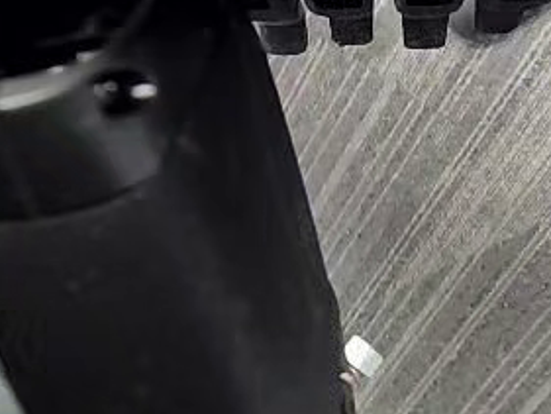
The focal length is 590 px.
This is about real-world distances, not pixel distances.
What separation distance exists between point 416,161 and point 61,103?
0.609 meters

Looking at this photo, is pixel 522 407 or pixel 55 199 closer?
pixel 55 199

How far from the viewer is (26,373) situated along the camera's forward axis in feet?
0.195

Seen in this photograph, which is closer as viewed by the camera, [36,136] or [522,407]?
[36,136]

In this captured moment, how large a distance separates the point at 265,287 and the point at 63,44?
3.0cm

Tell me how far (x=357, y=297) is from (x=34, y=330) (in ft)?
2.208

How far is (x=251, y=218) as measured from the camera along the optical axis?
0.062 meters

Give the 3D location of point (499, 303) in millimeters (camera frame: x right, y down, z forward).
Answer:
(252, 110, 653)

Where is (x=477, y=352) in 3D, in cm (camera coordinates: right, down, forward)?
(23.6, 17.1, 68.2)

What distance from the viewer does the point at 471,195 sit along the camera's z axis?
0.622 meters

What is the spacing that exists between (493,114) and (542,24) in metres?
0.101

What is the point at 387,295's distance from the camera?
698 mm

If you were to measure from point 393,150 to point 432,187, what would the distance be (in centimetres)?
6.0

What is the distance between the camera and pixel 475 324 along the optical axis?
0.672 metres

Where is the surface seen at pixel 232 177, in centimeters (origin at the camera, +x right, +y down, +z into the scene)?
(-0.4, -0.3, 5.9)

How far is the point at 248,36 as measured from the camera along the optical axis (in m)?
0.070

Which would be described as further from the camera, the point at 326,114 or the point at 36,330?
the point at 326,114

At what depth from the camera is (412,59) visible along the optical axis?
1.956 ft

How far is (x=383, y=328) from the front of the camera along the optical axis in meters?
0.714

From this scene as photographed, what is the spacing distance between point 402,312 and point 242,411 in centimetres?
66.2

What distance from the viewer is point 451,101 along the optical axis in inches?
23.45
